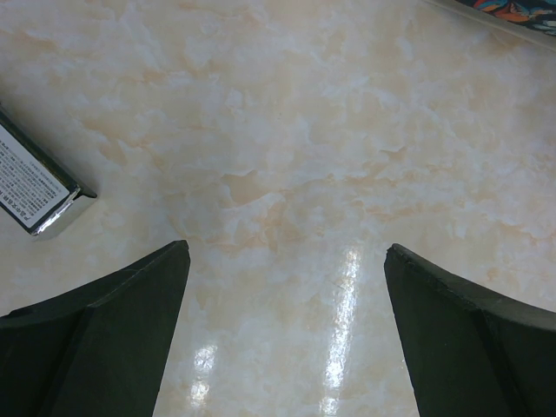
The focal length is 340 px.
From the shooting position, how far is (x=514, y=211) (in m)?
0.346

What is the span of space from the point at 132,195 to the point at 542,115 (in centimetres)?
42.0

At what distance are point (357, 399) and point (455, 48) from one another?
0.357 meters

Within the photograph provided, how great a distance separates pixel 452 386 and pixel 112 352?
89mm

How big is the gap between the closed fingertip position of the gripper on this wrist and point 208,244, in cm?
15.5

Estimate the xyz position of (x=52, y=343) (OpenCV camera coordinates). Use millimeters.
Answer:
(-44, 26, 65)

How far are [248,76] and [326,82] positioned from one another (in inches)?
2.88

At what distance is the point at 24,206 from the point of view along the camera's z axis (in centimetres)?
22.8

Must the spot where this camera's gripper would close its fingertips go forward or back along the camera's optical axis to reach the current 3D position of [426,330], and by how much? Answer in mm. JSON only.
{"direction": "back", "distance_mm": 45}

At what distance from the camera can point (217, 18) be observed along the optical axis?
0.302 m

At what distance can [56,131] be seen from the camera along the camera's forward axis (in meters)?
0.273

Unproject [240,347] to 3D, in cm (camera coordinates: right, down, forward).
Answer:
(-3.6, 11.9, 29.0)

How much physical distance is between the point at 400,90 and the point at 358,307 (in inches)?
8.33

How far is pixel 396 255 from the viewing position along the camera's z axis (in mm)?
133

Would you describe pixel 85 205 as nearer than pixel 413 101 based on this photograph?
Yes

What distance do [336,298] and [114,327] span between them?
24.4 centimetres

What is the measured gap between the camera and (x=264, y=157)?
303mm

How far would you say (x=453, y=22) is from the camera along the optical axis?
34.6 centimetres

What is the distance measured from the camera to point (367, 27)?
32.8 centimetres

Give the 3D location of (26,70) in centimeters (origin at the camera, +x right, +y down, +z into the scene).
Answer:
(-20.7, -11.2, 27.1)

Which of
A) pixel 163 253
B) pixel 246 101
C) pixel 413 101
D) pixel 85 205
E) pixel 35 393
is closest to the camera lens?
pixel 35 393

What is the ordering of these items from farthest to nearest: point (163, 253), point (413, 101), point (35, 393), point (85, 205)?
1. point (413, 101)
2. point (85, 205)
3. point (163, 253)
4. point (35, 393)

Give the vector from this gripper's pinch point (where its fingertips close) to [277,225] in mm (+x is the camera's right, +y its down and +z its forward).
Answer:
(-5, -5, 152)

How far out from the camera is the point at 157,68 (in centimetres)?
29.0

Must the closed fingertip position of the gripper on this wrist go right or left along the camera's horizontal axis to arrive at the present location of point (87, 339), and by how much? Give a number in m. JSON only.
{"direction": "left", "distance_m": 0.045}

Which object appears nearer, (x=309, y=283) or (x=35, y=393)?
(x=35, y=393)

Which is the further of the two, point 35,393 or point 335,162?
point 335,162
